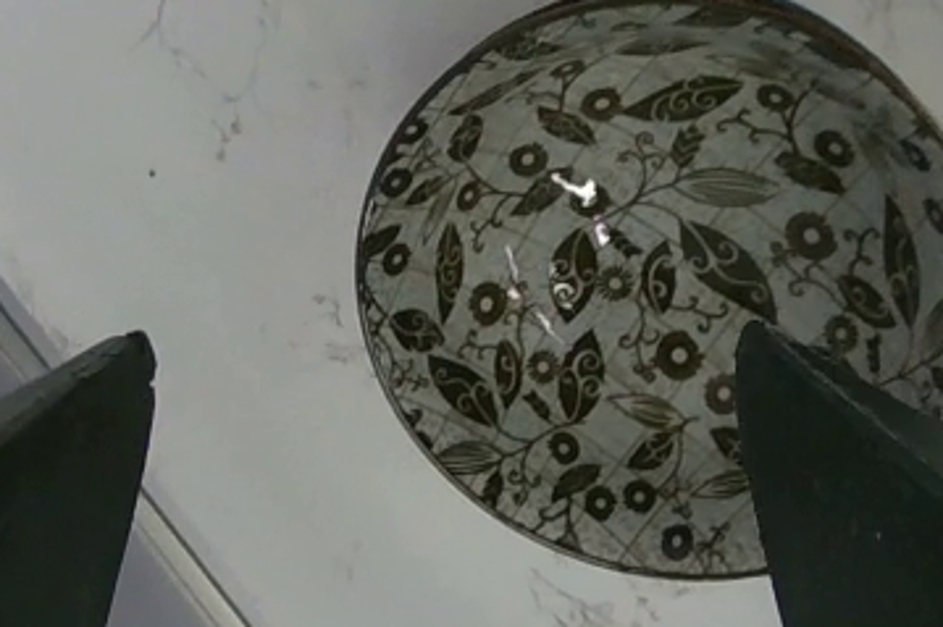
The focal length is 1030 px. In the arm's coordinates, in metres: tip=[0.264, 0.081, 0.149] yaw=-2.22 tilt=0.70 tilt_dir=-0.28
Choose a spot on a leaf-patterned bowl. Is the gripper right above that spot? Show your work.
Leaf-patterned bowl: pixel (668, 161)
Where the gripper would land: (563, 217)
Error right in the image ≈ 0.023 m
Error up in the image ≈ 0.013 m
Image right, in the arm's axes = (cos(yaw), sin(yaw)) = (cos(-2.22), sin(-2.22)) = (-0.605, -0.797)
Image up, in the arm's axes = (-sin(yaw), cos(yaw)) = (0.797, -0.605)
Move = error right × image right + error up × image up = 0.023 × (-0.605, -0.797) + 0.013 × (0.797, -0.605) = (-0.004, -0.026) m
Goal = tip + move = (0.264, 0.081) + (-0.004, -0.026) = (0.260, 0.055) m
Length of the move = √((-0.004)² + (-0.026)²) = 0.026 m
Lined up (within 0.02 m)? 0.026 ≥ 0.02, so no
